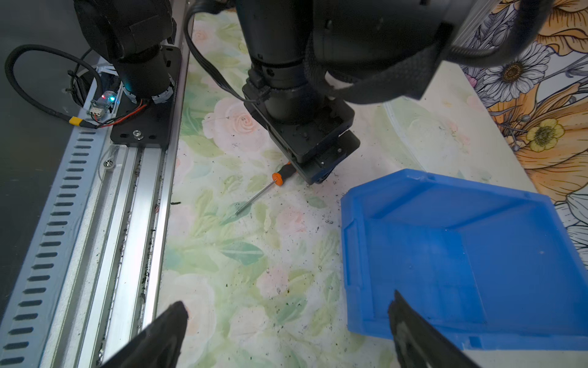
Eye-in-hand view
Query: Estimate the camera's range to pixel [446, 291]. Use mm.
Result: 293 millimetres
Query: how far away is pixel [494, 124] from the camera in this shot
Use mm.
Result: 499 millimetres
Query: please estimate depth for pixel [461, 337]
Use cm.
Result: 16.1 centimetres
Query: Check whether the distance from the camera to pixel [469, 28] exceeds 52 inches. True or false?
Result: false
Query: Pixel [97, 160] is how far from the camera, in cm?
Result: 26.8 centimetres
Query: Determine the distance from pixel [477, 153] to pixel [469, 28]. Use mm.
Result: 416 millimetres
